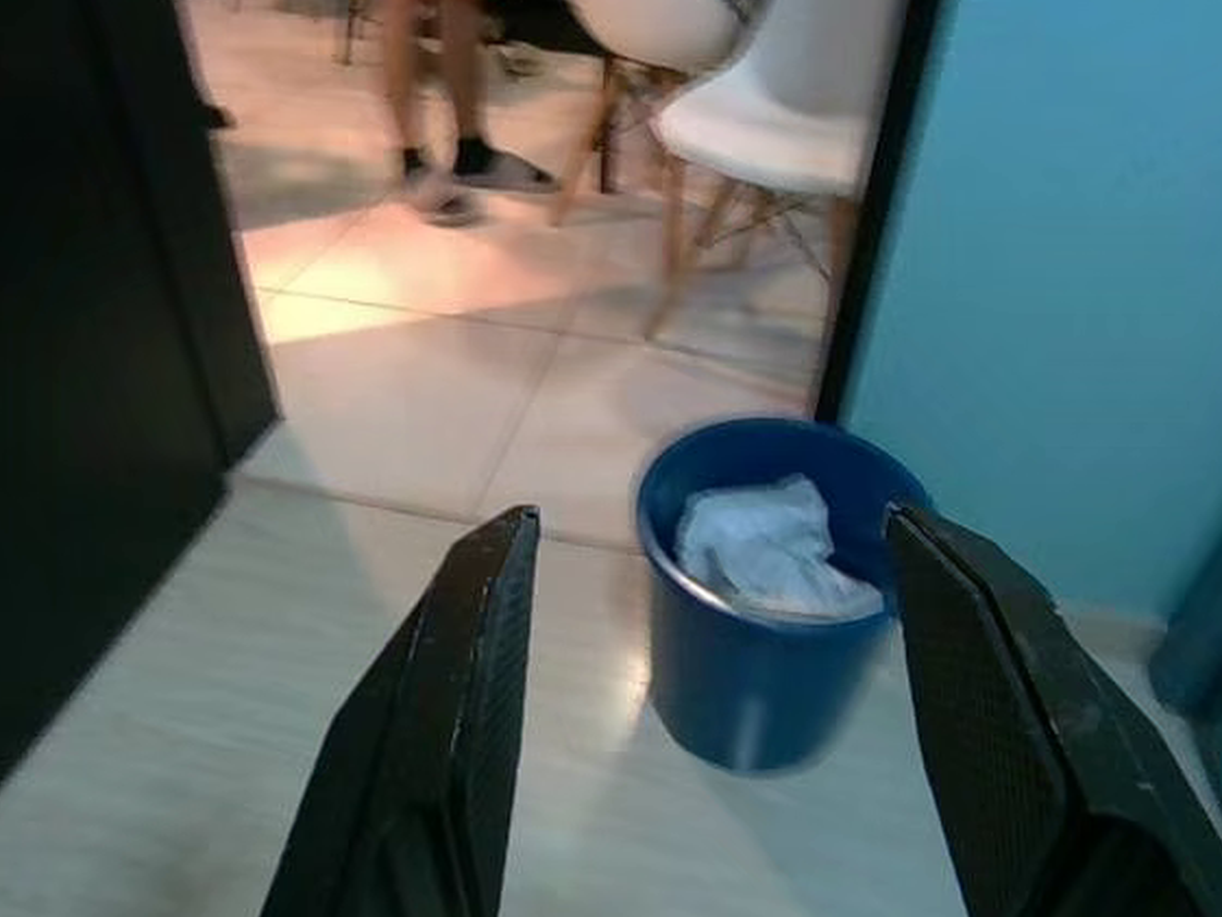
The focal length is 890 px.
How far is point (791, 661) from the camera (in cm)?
75.1
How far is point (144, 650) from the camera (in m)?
1.000
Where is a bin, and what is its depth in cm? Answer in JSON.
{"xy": [750, 693], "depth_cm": 79.3}
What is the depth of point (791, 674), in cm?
76.4
